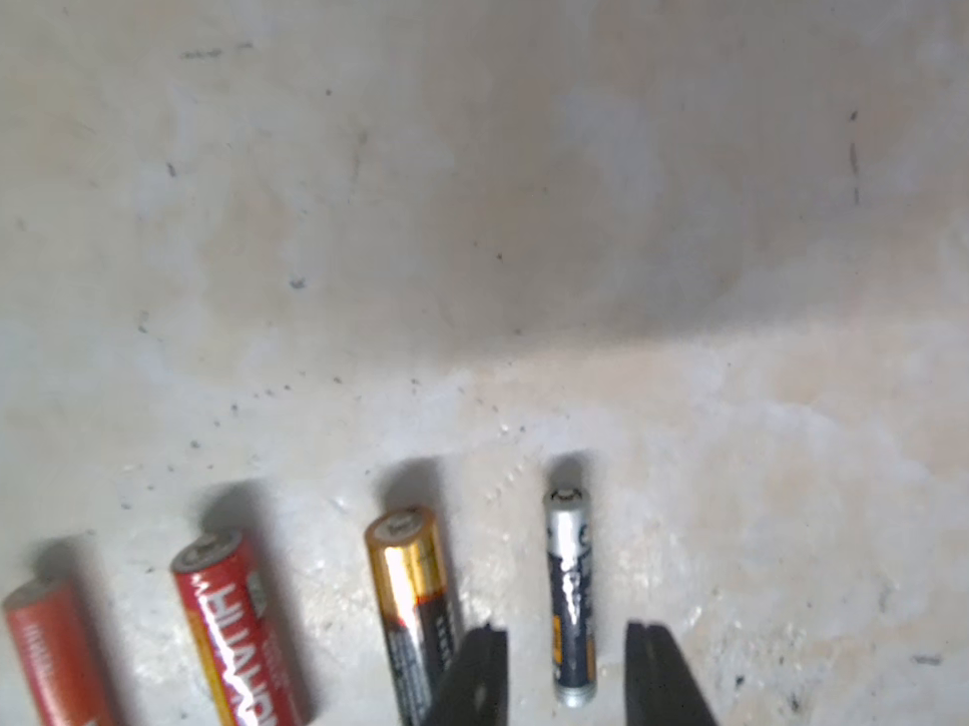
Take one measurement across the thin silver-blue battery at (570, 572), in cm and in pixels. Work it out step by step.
Actual size ≈ 4.4 cm
Endpoints: (566, 483), (577, 707)
Size in the image = √((577 − 566)² + (707 − 483)²) = 224 px
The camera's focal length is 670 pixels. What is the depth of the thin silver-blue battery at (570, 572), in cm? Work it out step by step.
Distance from the camera = focal length × actual size ÷ size in the image = 670 × 4.4 ÷ 224 = 13.2 cm
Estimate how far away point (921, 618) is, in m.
0.158
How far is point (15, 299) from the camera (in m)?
0.123
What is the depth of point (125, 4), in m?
0.117
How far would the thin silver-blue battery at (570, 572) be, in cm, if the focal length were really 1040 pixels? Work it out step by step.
Distance from the camera = focal length × actual size ÷ size in the image = 1040 × 4.4 ÷ 224 = 20.4 cm
